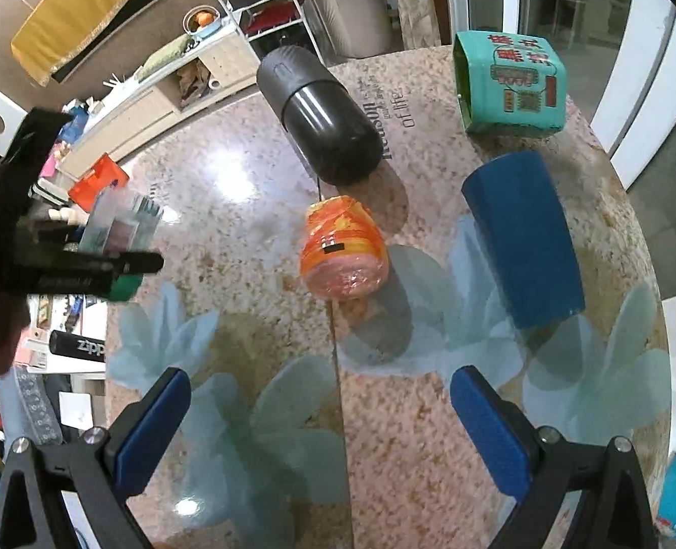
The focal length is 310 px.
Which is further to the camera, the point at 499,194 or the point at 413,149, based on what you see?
the point at 413,149

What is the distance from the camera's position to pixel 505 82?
185mm

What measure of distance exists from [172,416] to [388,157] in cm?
27.8

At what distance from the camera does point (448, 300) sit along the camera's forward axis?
23.3 centimetres

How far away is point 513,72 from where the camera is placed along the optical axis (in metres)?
0.176

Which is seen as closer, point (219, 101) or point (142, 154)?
point (142, 154)

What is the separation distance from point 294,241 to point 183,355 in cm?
16.4

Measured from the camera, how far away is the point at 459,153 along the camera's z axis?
10.50 inches

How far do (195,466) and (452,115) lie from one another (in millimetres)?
449

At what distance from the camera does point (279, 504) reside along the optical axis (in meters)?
0.215

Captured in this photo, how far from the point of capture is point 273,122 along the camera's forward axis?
344 millimetres

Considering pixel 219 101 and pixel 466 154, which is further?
pixel 219 101

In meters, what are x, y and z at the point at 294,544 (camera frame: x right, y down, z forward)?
(-0.036, 0.245, 0.199)

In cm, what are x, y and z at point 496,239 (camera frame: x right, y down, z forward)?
(10.9, -2.4, 19.2)

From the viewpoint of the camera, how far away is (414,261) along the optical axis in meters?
0.250

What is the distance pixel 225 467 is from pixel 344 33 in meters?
1.701

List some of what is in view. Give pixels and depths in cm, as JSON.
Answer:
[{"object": "orange jar", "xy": [343, 255], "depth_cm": 19.7}, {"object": "tumbler", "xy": [522, 240], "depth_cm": 17.5}, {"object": "flask", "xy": [320, 124], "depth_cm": 23.7}, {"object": "tin", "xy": [509, 83], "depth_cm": 18.4}]

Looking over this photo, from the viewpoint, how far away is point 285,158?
319 millimetres
